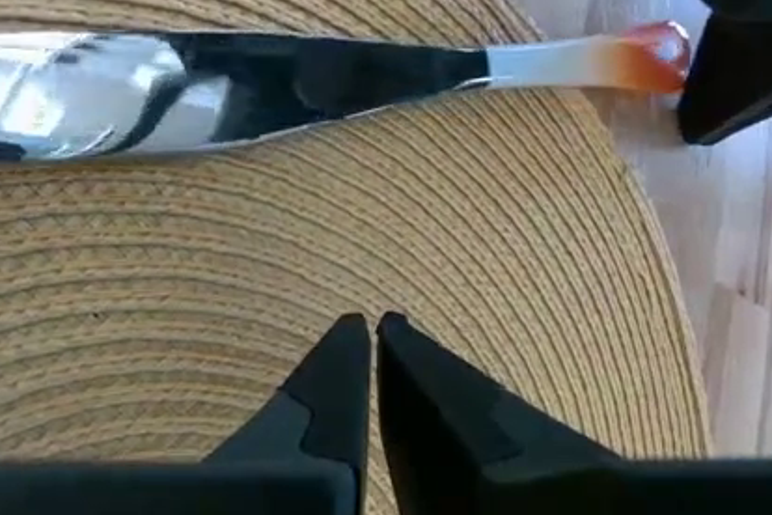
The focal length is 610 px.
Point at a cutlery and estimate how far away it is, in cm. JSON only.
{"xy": [17, 96], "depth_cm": 9.1}
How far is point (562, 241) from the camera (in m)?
0.158
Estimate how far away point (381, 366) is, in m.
0.093
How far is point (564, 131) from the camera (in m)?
0.160
